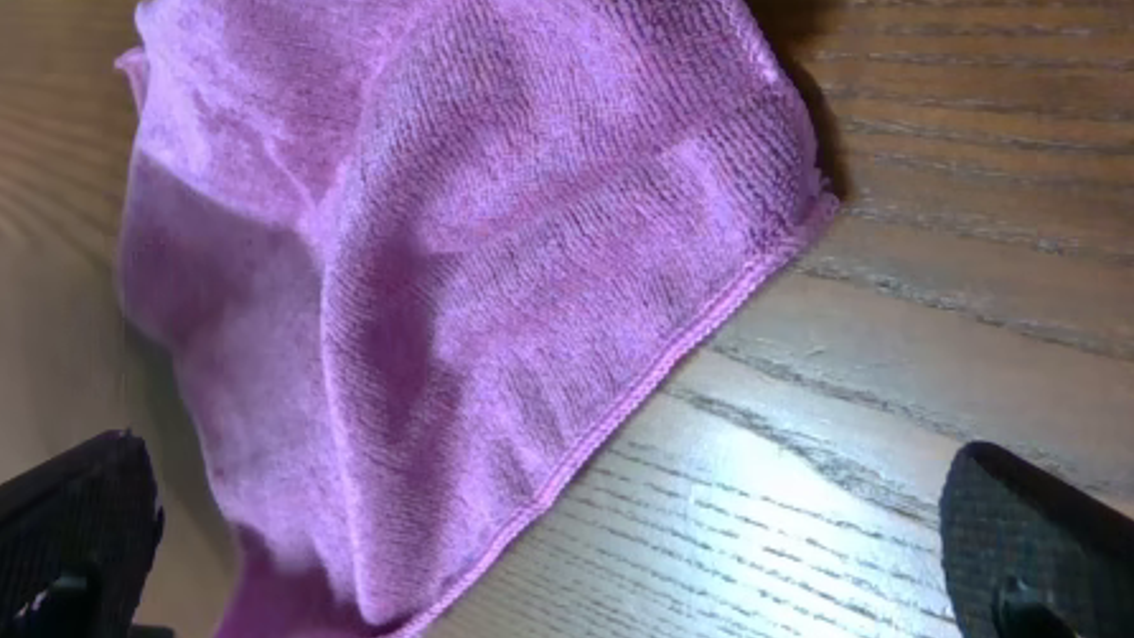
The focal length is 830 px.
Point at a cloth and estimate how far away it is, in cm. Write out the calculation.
Pixel: (479, 189)
Edge pixels: (153, 1), (595, 443)
Apparent span = √((595 - 153)² + (443 - 1)²) = 625 px
Physical span ≈ 15.8 cm
Distance = focal length × physical span / apparent span = 830 × 15.8 / 625 = 21.0 cm
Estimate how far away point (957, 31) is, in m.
0.15
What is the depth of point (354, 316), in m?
0.22
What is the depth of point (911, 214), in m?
0.16
